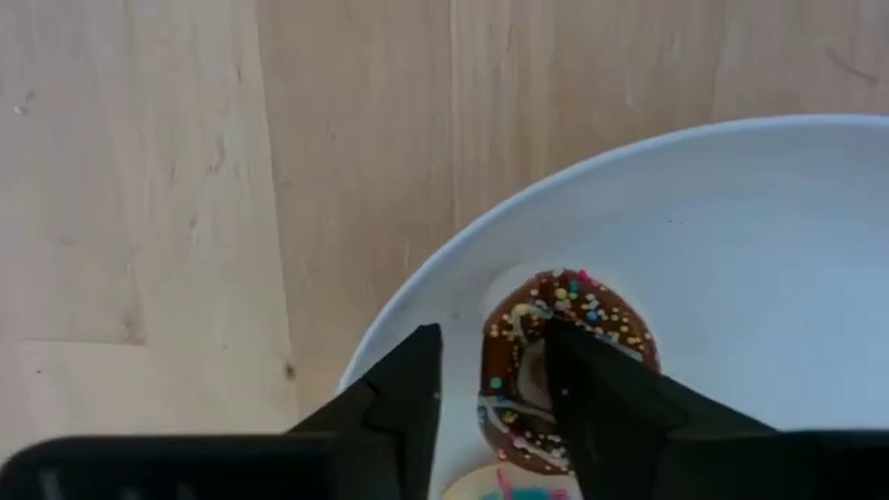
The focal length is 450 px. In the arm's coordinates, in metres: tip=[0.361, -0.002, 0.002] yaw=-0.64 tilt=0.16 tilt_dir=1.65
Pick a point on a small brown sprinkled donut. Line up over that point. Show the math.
Small brown sprinkled donut: at (503, 364)
Going straight down, the gripper lands at: (489, 332)
Gap right in the picture ≈ 0.003 m
Gap up in the picture ≈ -0.004 m
Picture right, in the arm's axes = (cos(yaw), sin(yaw)) = (cos(-0.64), sin(-0.64)) = (0.802, -0.597)
Picture up, in the arm's axes = (-sin(yaw), cos(yaw)) = (0.597, 0.802)
Move = gap right · picture right + gap up · picture up = 0.003 · (0.802, -0.597) + (-0.004) · (0.597, 0.802) = (0.000, -0.005) m
New position = tip + move = (0.361, -0.002) + (0.000, -0.005) = (0.361, -0.007) m
Distance to move = √(0.000² + (-0.005)²) = 0.005 m
Lined up before moving (within 0.02 m)? 0.005 < 0.02, so yes
